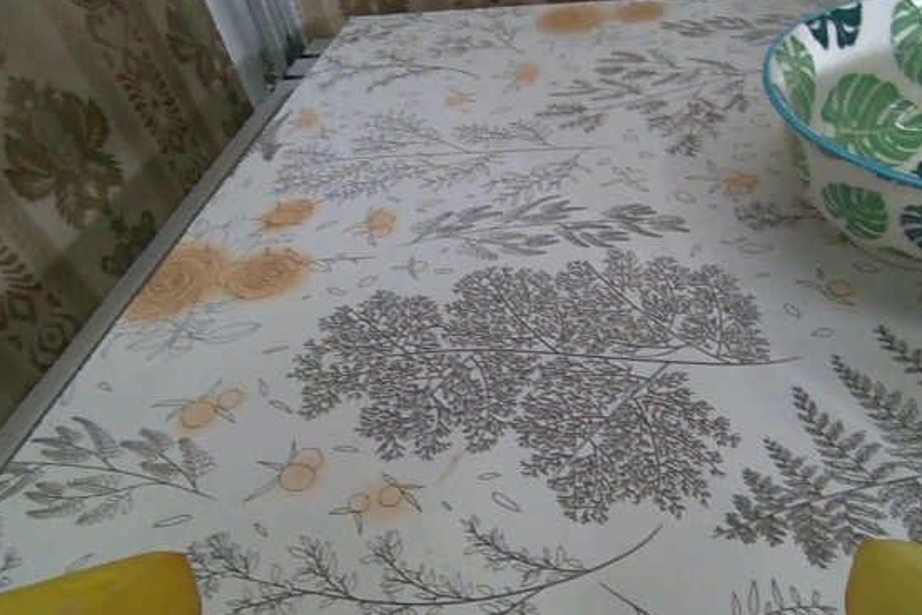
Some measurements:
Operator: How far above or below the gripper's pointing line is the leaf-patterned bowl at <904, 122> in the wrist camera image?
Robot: 0.041 m up
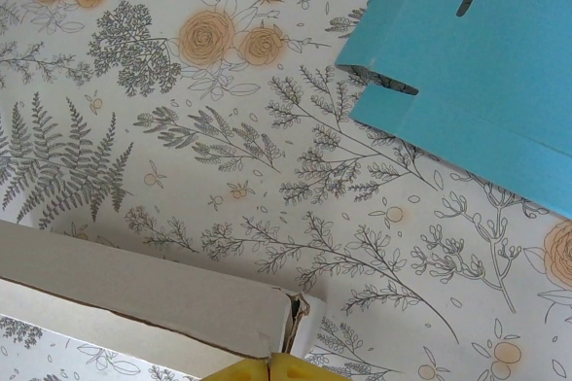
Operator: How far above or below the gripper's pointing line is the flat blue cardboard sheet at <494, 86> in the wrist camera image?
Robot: 0.057 m up
